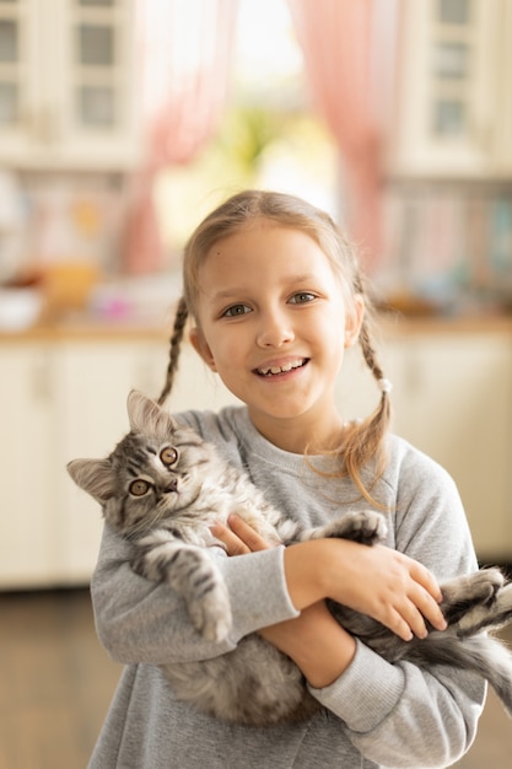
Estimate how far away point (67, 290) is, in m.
3.873
